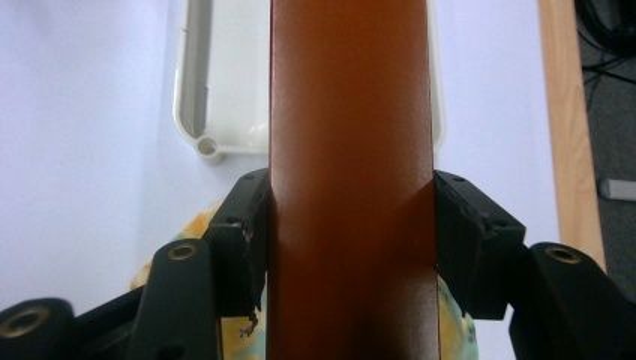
depth check: the spot at (378, 335) vs the spot at (531, 15), which is farther
[A] the spot at (378, 335)
[B] the spot at (531, 15)
Answer: [B]
Check whether the spot at (236, 92) lies at a greater depth than the spot at (485, 99).
[A] No
[B] Yes
Answer: [A]
I'd like the distance from the camera to the spot at (215, 249).
[A] 3.7 cm
[B] 2.1 cm
[C] 11.8 cm
[D] 6.6 cm
Answer: [D]
Tell me the distance from the viewpoint to the spot at (216, 249).
[A] 11.8 cm
[B] 6.6 cm
Answer: [B]
Judging from the image, how far is the spot at (236, 92) from the spot at (215, 249)?
[A] 12.7 cm
[B] 22.4 cm
Answer: [B]
How far from the spot at (485, 99) is the spot at (216, 249)?
[A] 70.9 cm
[B] 33.9 cm
Answer: [B]
